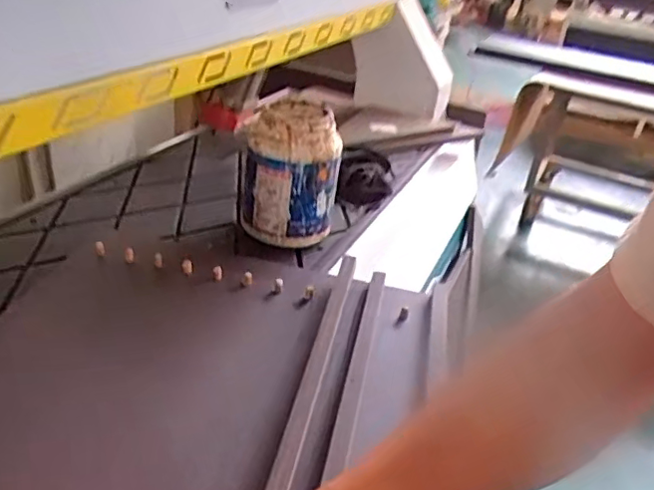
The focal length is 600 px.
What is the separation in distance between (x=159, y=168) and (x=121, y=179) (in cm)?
7.0

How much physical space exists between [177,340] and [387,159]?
65.0 cm

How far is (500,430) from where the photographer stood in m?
0.38

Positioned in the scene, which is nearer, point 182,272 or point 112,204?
point 182,272

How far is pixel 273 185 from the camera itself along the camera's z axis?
2.749 ft

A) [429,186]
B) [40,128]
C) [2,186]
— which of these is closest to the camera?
[40,128]

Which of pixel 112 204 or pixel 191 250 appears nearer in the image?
pixel 191 250

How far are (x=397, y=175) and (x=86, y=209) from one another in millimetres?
577

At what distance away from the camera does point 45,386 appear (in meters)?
0.60

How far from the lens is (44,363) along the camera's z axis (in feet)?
2.03

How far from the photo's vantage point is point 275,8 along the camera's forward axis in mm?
1028

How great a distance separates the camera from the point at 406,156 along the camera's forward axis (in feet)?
4.17

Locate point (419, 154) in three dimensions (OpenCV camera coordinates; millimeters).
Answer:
(204, -199, 1317)

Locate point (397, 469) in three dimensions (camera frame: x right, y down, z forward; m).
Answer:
(0.045, 0.142, 0.378)

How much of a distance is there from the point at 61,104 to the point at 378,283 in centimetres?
43.1

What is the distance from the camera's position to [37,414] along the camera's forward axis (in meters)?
0.58

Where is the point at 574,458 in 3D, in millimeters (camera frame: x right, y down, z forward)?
(160, 138, 384)

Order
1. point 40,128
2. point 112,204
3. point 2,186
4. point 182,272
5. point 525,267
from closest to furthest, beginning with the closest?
point 40,128 < point 182,272 < point 112,204 < point 2,186 < point 525,267

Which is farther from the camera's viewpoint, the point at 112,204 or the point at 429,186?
the point at 429,186

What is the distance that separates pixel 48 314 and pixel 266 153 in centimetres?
35.1

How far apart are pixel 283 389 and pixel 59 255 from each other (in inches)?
15.22

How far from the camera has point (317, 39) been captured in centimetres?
109.6

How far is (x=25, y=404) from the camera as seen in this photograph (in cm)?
58.2
